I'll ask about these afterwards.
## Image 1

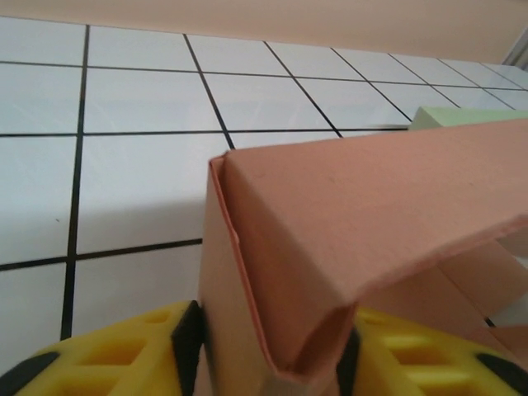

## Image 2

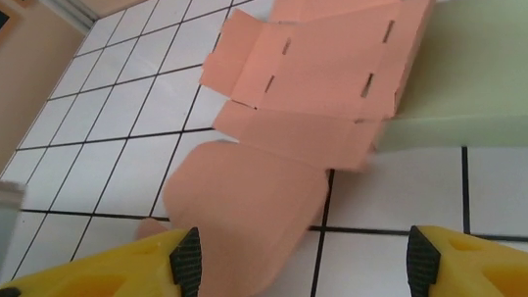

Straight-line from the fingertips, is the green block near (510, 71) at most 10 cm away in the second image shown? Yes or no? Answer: no
